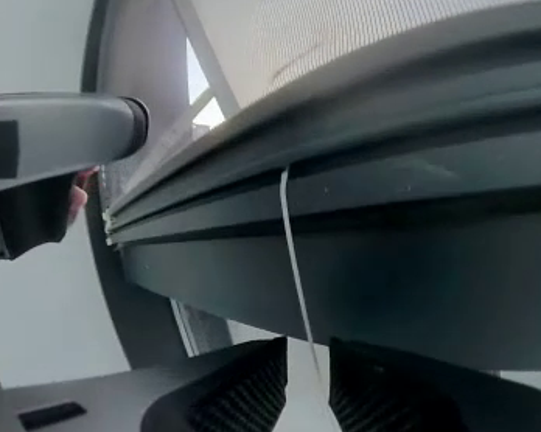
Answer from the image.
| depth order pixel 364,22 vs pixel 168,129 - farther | pixel 168,129 |
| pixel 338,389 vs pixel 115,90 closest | pixel 338,389 |
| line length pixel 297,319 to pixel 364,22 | 45.6 cm |
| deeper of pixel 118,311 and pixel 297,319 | pixel 118,311 |
